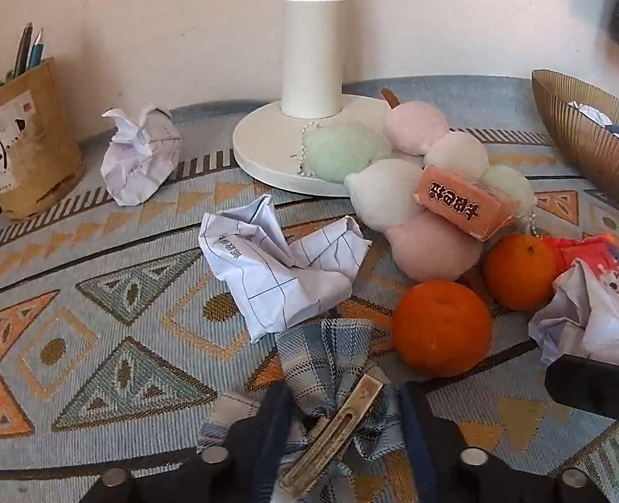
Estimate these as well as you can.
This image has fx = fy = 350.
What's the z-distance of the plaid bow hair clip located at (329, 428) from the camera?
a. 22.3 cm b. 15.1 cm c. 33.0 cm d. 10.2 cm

d

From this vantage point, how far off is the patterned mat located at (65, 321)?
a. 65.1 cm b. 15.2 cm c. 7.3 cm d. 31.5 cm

b

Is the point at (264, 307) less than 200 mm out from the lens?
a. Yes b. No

a

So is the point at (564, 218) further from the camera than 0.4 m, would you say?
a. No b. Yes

a

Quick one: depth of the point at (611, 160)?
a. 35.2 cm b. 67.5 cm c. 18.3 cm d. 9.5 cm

c

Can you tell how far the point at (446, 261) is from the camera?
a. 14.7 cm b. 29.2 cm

a

